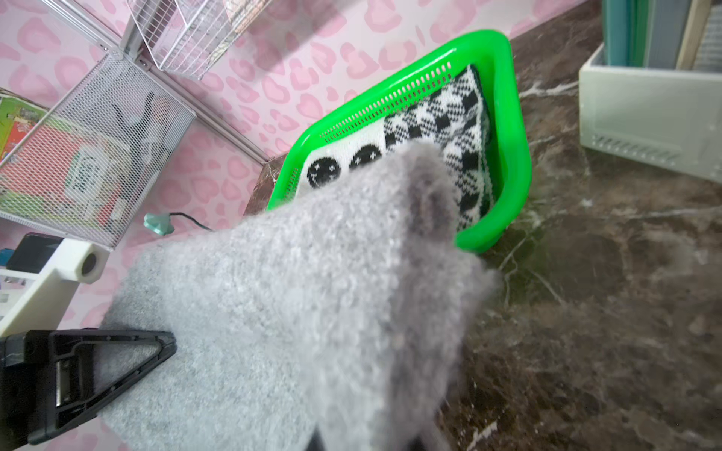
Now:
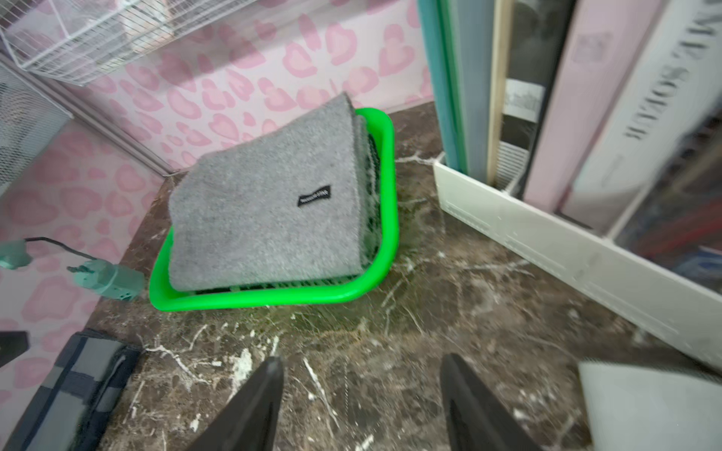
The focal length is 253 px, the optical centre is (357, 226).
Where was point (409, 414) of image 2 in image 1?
[550, 405]
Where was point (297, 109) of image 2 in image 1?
[379, 71]
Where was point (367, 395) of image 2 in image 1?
[485, 374]
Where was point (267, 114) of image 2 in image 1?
[349, 84]
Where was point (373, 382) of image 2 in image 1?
[492, 359]
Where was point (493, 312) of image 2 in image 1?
[696, 277]
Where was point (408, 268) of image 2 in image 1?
[534, 224]
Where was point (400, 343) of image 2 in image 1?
[528, 315]
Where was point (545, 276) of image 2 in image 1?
out of view
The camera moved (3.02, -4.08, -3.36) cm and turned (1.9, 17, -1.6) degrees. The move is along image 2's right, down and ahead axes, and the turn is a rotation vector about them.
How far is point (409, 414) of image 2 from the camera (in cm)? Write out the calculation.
In image 1: (550, 405)
Lens distortion: small, but non-square pixels can throw off triangulation
Estimated depth ~ 26.4 cm
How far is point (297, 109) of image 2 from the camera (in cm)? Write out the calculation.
In image 1: (379, 71)
Lens distortion: small, but non-square pixels can throw off triangulation
Estimated depth ~ 56.0 cm
